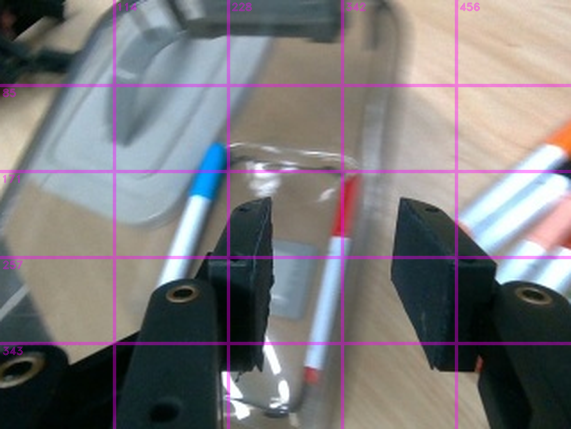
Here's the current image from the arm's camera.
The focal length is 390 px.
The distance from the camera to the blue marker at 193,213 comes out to 29 cm.
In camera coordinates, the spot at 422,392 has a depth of 22 cm.
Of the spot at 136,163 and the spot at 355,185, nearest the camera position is the spot at 355,185.
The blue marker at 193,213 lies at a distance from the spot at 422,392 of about 19 cm.
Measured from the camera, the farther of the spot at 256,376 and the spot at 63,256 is the spot at 63,256.
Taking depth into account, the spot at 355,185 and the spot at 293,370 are 13 cm apart.
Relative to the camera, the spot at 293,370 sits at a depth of 24 cm.
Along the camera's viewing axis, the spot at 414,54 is 31 cm out.
